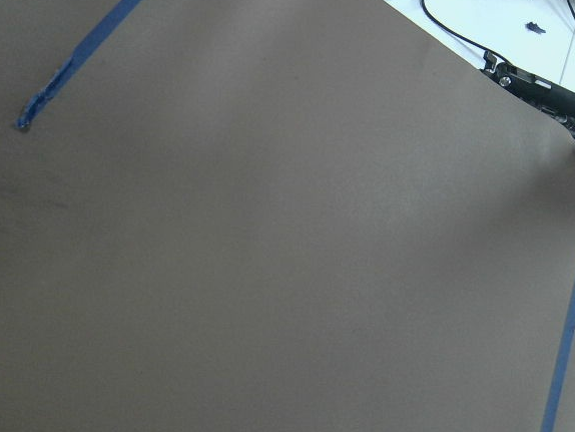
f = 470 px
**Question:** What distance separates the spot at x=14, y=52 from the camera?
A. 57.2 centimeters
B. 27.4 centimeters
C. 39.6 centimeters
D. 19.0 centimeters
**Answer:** B

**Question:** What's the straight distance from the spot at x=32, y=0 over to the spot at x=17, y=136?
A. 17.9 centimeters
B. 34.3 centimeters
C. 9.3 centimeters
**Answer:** C

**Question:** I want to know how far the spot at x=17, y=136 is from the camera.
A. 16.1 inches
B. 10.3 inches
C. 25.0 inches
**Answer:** B

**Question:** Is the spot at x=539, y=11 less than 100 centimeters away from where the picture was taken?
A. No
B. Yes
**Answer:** B

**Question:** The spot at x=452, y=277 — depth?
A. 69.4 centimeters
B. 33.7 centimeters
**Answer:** B

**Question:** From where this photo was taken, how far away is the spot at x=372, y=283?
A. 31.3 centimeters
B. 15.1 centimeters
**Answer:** A

